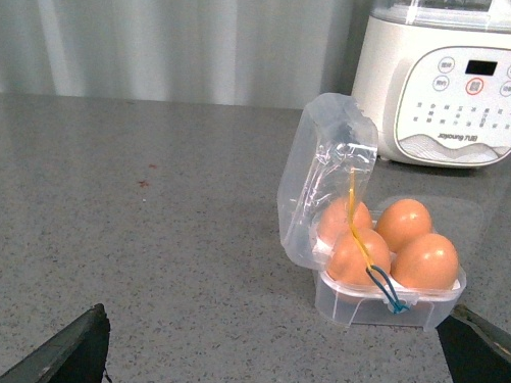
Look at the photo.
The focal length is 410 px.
the egg at pixel <425, 264> camera depth (m):
0.257
fingertip-to-egg at pixel <425, 264> lateral offset (m; use signs: + is right):
0.110
